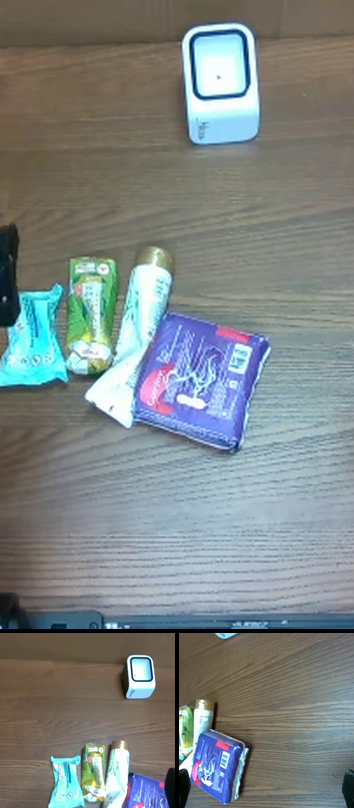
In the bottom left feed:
How far does the arm still need to advance before the fingertips are even with the white tube at <116, 771>? In millimeters, please. Digits only.

222

Should the end effector go left or right so it's aligned with the green packet at <93, 771>?

right

Estimate the straight-line distance from the gripper tips to the teal packet at <66, 788>. In millimeters, please. Digits only.

308

